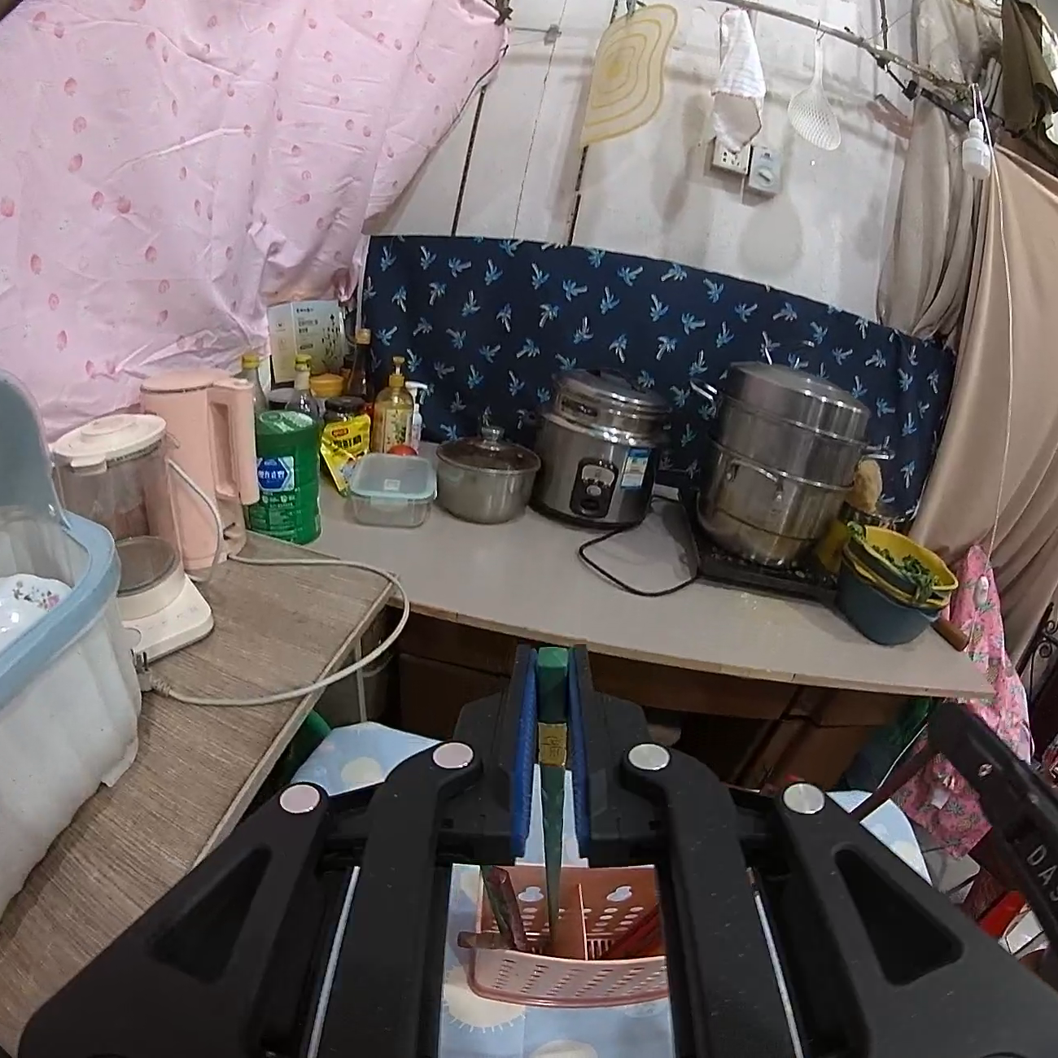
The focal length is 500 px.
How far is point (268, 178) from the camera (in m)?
0.608
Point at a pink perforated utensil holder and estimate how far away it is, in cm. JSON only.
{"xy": [615, 894], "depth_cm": 26.3}
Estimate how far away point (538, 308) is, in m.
1.025
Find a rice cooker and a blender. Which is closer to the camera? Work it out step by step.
Rice cooker: pixel (601, 427), depth ≈ 84.7 cm
Blender: pixel (127, 479), depth ≈ 35.6 cm
Depths: 35.6 < 84.7
Answer: blender
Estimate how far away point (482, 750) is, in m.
0.085
